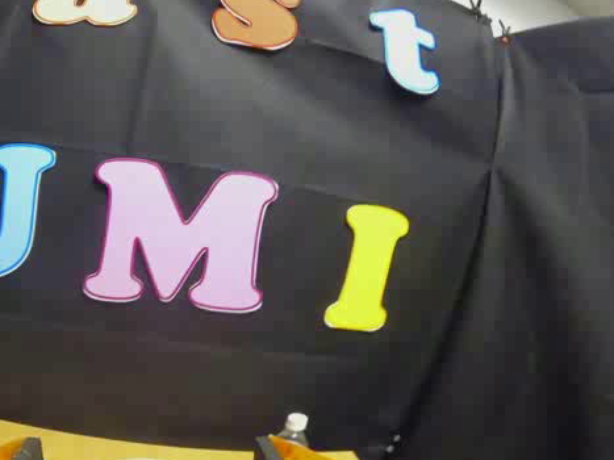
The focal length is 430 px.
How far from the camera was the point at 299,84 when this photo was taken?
0.850 meters

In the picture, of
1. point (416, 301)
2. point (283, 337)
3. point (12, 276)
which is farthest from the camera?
point (416, 301)

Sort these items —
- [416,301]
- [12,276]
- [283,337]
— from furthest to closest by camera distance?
[416,301] → [283,337] → [12,276]

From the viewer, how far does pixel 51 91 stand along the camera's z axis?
69.0cm

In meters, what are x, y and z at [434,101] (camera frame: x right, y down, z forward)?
(0.321, -0.341, 0.954)

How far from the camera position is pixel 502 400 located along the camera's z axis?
0.808 m

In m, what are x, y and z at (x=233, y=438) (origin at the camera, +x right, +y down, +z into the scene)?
(-0.127, 0.498, 0.800)

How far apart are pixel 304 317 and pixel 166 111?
1.747 ft

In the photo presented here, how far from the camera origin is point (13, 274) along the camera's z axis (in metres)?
0.669

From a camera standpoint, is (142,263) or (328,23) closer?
(142,263)

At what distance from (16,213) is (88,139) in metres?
0.214

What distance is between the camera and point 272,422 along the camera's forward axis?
2.715 feet

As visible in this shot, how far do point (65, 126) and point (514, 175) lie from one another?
986mm

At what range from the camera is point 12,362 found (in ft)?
2.175

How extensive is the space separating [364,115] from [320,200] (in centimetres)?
24.0

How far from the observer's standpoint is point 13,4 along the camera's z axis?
0.654 m

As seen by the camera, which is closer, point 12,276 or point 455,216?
point 12,276

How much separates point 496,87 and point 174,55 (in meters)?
0.816

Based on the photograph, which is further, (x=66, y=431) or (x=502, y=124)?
(x=502, y=124)

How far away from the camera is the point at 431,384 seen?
967mm

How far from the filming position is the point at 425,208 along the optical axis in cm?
93.6

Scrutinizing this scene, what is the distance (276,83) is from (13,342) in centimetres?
80.0

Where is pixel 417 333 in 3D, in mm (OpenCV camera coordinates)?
(262, 252, 937)
